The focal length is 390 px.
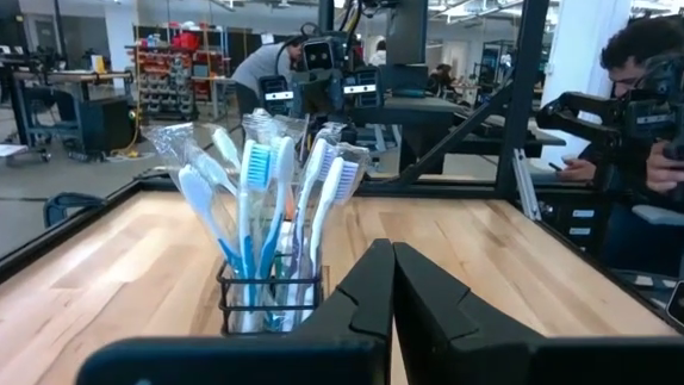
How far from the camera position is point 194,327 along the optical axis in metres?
0.36

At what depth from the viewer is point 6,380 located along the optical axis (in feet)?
0.98

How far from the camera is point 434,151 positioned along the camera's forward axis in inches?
29.31

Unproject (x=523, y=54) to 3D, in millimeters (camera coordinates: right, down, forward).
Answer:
(323, -246, 668)

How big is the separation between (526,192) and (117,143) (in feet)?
11.46

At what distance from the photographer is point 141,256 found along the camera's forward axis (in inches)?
18.93

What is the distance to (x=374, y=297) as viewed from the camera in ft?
0.23

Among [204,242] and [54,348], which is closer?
[54,348]

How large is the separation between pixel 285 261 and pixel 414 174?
521mm

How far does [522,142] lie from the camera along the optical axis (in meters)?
0.72

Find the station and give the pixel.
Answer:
(273, 299)

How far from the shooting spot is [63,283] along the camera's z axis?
422 mm

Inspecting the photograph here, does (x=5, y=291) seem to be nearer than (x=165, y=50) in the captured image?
Yes

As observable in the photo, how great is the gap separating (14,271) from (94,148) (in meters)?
3.27

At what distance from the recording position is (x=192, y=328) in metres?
0.36

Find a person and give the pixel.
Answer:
(629, 54)

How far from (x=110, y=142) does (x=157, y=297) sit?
336.5 centimetres

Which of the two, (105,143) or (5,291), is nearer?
(5,291)

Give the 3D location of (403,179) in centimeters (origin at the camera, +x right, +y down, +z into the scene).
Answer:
(12.0, -2.6, 75.0)
